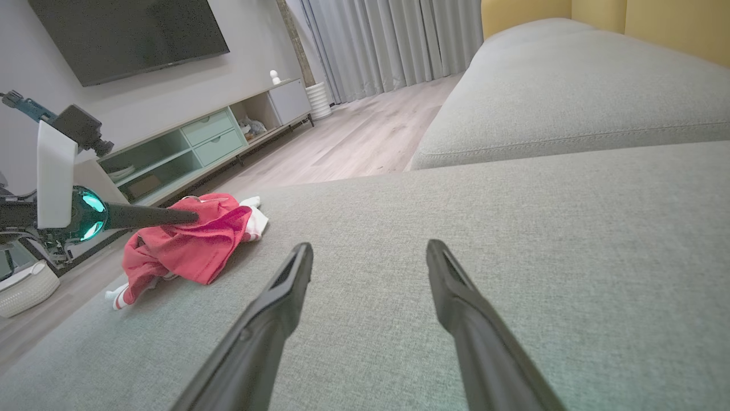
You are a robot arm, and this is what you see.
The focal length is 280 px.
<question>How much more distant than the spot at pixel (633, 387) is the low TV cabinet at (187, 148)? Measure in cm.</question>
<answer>181.6 centimeters</answer>
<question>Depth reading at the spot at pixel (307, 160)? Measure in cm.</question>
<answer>200.6 centimeters</answer>
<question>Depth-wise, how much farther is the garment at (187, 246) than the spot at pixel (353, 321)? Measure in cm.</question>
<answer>10.6 centimeters</answer>
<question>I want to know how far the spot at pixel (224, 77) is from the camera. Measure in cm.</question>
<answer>248.7 centimeters</answer>
